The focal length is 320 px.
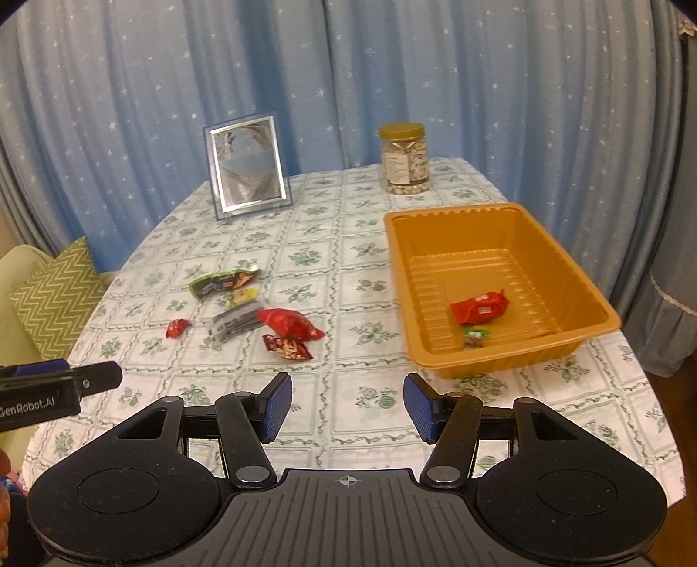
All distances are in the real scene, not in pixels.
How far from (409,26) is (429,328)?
2.590ft

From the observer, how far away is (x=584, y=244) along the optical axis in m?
1.078

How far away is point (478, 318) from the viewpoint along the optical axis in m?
0.340

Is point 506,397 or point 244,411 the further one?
point 506,397

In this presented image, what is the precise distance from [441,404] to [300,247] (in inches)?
18.45

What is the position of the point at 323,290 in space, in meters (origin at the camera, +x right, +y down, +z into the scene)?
(-0.033, -0.016, 0.445)

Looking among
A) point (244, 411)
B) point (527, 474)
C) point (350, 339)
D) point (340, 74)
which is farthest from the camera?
point (340, 74)

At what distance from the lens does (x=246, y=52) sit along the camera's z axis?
2.197 feet

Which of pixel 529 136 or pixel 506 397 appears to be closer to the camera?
pixel 506 397

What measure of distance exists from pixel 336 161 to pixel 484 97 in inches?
19.43

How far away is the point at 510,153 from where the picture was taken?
2.858 feet

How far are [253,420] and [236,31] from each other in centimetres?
96.6

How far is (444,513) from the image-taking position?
4.6cm

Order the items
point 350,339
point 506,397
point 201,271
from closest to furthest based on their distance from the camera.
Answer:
point 506,397 < point 350,339 < point 201,271

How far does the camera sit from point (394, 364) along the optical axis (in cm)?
33.1

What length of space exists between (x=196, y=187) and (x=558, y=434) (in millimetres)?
1083

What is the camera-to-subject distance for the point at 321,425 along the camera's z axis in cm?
28.8

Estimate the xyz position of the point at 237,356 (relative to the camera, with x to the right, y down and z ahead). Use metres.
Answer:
(-0.131, 0.065, 0.369)

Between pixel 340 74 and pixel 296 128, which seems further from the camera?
pixel 296 128

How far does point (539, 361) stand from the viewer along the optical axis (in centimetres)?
29.3

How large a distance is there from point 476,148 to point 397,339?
81.2 cm

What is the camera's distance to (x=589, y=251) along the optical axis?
1.078 metres

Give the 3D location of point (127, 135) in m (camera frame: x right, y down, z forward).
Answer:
(-0.706, -0.535, 0.773)
